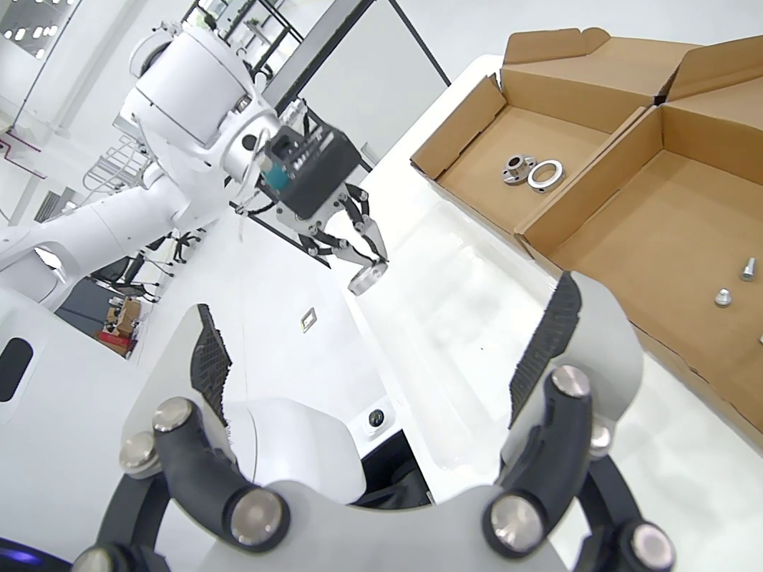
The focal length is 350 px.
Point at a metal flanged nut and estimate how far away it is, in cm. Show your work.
Position in the image: (533, 183)
Edges: (530, 186), (561, 164)
Span in the image = √((561 - 530)² + (186 - 164)²) = 38 px
True span ≈ 5.6 cm
Depth = focal length · true span / span in the image = 350 · 5.6 / 38 = 51.6 cm
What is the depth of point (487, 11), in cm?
226.6
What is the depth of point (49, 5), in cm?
413.1
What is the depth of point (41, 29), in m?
4.24
